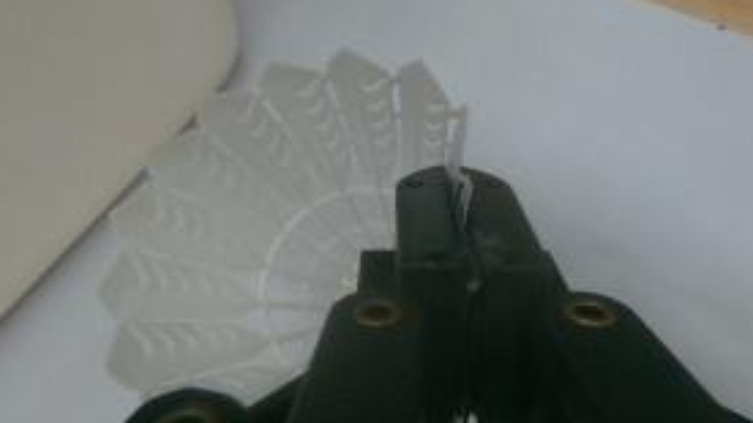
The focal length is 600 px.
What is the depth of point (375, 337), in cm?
6.8
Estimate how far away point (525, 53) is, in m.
0.24
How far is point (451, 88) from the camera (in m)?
0.23
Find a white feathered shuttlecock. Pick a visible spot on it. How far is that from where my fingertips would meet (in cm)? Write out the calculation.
Where the fingertips would meet: pixel (436, 222), depth ≈ 11.2 cm
White feathered shuttlecock: pixel (255, 214), depth ≈ 16.3 cm
Ahead = object depth − fingertip depth = 16.3 − 11.2 = 5.1 cm
Right of the fingertips ≈ -4.6 cm
Down from the fingertips ≈ 0.1 cm
Straight-line distance = √(ahead² + right² + down²) = √(5.1² + (-4.6)² + 0.1²) = 6.9 cm
